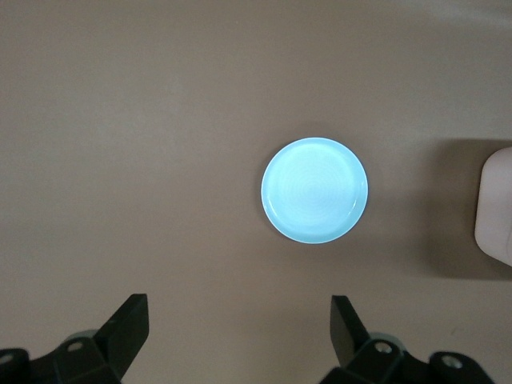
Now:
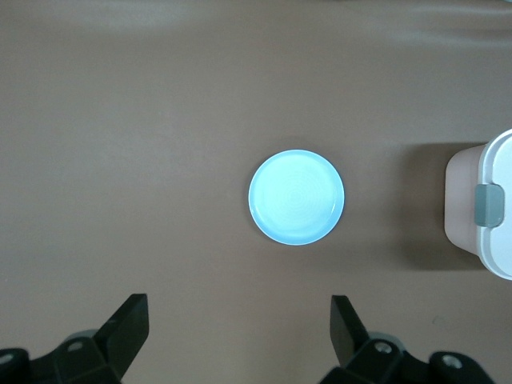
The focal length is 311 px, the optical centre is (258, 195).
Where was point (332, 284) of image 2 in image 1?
[345, 287]
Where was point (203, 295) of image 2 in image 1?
[205, 292]
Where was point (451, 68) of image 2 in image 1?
[501, 53]
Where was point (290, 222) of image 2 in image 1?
[305, 218]
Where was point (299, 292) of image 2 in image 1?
[310, 294]
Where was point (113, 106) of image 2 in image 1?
[113, 76]
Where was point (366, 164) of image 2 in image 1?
[393, 158]
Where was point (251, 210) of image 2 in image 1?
[263, 203]
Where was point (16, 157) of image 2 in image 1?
[2, 128]
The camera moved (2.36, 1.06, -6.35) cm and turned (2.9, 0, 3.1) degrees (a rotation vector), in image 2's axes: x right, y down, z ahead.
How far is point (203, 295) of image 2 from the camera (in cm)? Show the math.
Match in image 1: (205, 292)
Lens distortion: small
Corrected for the turn = (205, 292) rotated by (-2.9, 0, -3.1) degrees = (210, 312)
Shift in y = 312 - 295 = 17 px
Pixels from centre = 312 - 195 = 117 px
Depth = (focal length * move down - pixels from centre * move ahead) / shift = (311 * 1.06 - 117 * (-6.35)) / 17 = (329.66 - (-742.95)) / 17 = 1072.61 / 17 = 63.1 cm
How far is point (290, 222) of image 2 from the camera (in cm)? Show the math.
Match in image 1: (305, 218)
Lens distortion: small
Corrected for the turn = (305, 218) rotated by (-2.9, 0, -3.1) degrees = (307, 231)
Shift in x = 307 - 290 = 17 px
Pixels from centre = 307 - 258 = 49 px
Depth = (focal length * move right - pixels from centre * move ahead) / shift = (311 * 2.36 - 49 * (-6.35)) / 17 = (733.96 - (-311.15)) / 17 = 1045.11 / 17 = 61.5 cm
